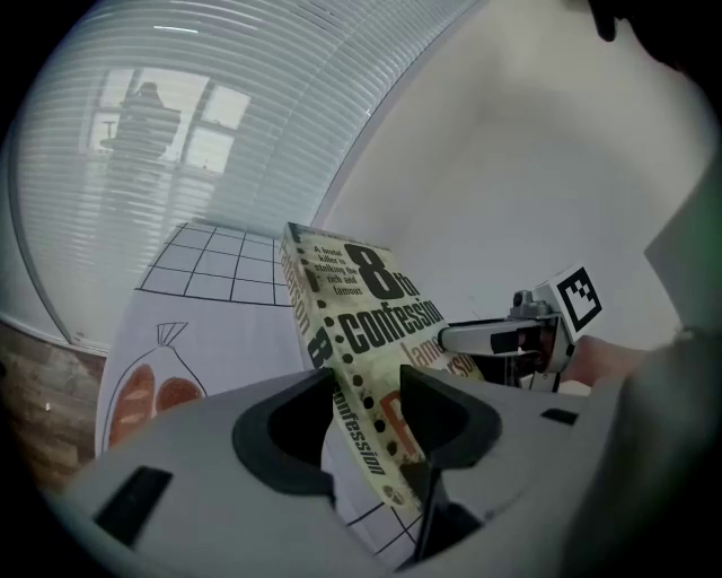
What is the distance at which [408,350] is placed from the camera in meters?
0.129

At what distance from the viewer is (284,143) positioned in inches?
10.99

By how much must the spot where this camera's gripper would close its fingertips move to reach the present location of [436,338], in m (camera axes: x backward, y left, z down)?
(-0.053, -0.067, -0.001)

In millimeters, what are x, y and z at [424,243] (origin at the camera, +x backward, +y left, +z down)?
(-506, -192, -138)

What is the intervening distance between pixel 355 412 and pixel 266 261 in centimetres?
32.3

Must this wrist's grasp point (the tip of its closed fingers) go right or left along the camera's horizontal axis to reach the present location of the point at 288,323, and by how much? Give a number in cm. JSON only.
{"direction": "left", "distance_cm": 12.1}

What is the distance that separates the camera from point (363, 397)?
85 mm

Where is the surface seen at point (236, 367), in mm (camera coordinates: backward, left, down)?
(-156, 144, 91)

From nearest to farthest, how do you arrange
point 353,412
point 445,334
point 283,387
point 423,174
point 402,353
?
point 283,387
point 353,412
point 402,353
point 445,334
point 423,174

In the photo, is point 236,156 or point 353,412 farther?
point 236,156

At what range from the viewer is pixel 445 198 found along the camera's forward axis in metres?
0.462

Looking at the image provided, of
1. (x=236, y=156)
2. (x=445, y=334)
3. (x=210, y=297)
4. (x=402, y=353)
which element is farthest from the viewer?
(x=236, y=156)

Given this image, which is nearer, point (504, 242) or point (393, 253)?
point (504, 242)

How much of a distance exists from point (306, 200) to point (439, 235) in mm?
384

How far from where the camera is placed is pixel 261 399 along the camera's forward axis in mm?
51

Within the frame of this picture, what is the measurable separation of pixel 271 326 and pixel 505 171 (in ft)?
2.127

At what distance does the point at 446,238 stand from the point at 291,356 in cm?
47.7

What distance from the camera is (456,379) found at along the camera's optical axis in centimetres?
6.6

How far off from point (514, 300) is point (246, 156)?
53.4 cm

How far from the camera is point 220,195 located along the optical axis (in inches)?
11.14

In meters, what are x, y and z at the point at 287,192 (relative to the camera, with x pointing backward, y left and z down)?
(-0.354, 0.180, -0.226)

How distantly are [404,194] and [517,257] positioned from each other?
35.0cm

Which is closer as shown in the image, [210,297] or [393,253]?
[210,297]

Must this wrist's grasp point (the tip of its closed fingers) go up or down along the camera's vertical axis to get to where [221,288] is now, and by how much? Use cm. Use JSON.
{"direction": "up", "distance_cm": 5.2}

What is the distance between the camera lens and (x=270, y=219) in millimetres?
375

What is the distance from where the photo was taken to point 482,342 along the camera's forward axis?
0.138 m

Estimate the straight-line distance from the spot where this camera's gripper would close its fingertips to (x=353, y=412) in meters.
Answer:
0.035
